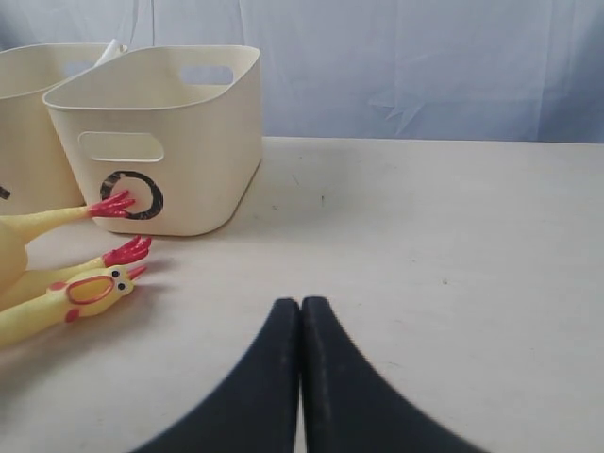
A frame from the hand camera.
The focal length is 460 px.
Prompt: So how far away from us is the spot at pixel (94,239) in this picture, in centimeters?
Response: I'd say 48.9cm.

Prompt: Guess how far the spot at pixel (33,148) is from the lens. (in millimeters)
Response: Approximately 472mm.

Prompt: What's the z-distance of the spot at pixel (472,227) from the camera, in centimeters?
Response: Estimated at 47.1cm.

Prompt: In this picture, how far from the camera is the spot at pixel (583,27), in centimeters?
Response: It's 64.7cm away.

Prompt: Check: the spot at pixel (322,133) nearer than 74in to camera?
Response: Yes

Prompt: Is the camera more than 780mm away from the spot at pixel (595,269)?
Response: No

